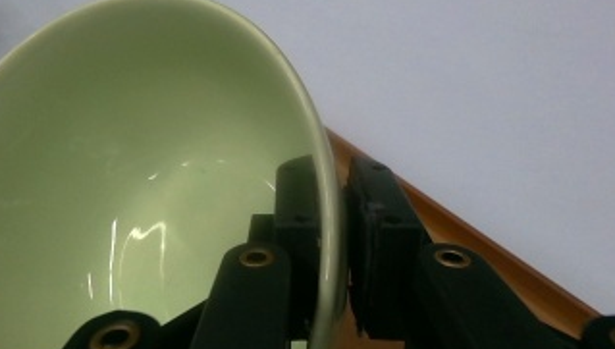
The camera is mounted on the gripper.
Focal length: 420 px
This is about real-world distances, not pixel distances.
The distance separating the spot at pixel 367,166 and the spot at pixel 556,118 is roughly 0.187 m.
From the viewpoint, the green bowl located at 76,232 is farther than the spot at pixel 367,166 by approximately 0.068 m.
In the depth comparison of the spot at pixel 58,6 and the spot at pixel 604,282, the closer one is the spot at pixel 604,282.
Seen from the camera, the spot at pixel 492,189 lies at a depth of 0.214 m.
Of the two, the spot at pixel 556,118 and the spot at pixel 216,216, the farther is the spot at pixel 556,118.
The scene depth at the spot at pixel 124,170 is 0.171 m.
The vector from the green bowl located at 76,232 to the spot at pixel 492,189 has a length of 0.193 m.
